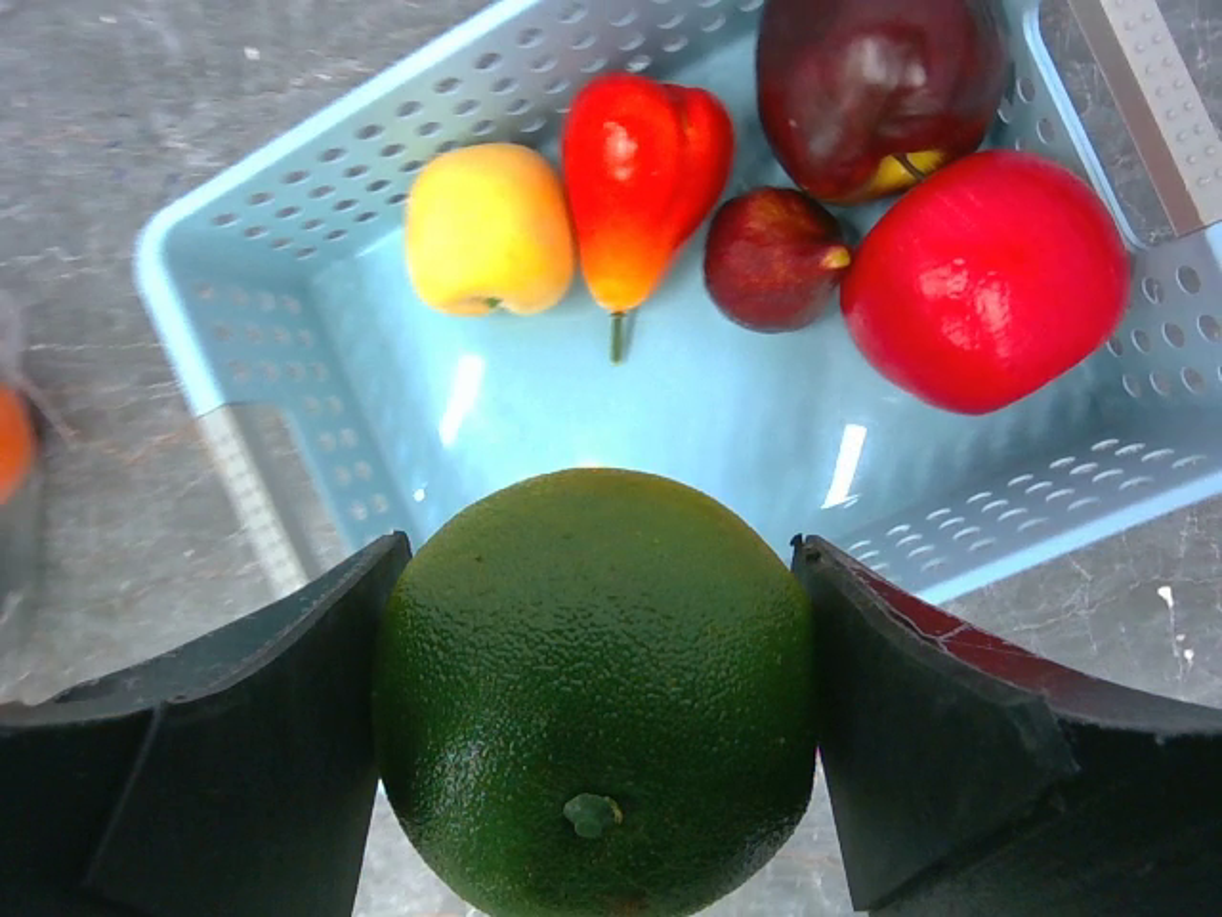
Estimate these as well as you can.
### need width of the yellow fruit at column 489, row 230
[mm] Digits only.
57

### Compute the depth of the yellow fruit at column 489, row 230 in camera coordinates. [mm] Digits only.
249

